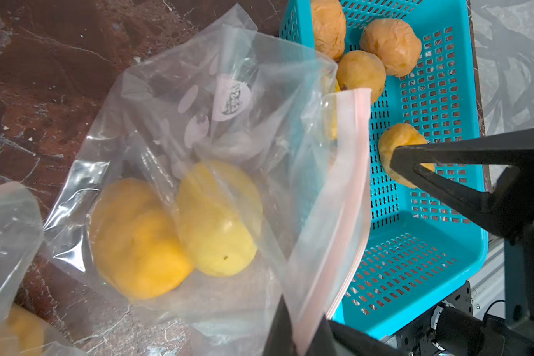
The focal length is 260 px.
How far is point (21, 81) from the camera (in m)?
0.201
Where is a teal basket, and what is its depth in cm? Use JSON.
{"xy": [425, 252], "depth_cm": 35.6}
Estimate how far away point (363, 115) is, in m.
0.104
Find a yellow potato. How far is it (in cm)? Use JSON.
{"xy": [389, 38], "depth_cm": 33.8}
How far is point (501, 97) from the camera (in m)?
0.592
